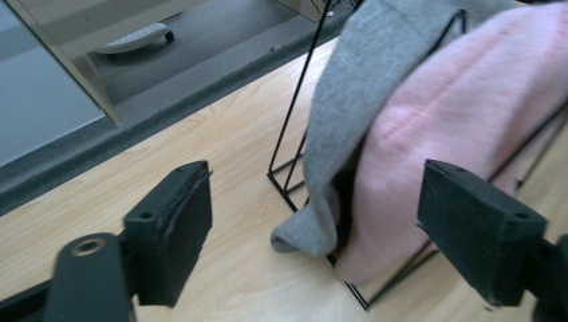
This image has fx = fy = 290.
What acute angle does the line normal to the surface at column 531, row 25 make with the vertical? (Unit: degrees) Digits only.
42
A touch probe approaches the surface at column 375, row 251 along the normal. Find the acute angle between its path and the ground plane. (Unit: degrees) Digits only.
6
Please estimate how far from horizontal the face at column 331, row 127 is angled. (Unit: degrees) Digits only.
46
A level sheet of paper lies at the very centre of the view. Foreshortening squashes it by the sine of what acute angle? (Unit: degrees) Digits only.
53
